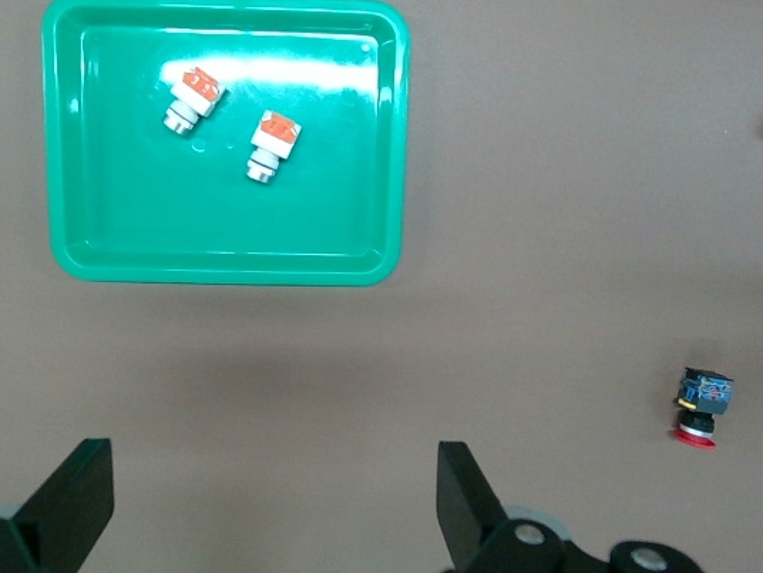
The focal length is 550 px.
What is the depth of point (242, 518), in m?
0.619
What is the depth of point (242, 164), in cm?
54.5
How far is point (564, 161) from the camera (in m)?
0.556
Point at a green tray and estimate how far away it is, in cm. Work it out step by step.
Pixel: (96, 181)
Edges: (46, 134), (406, 143)
Apparent size = √((406 - 46)² + (143 - 134)²) = 360 px
Real size ≈ 33.5 cm
Distance from the camera = focal length × real size / apparent size = 550 × 33.5 / 360 = 51.2 cm
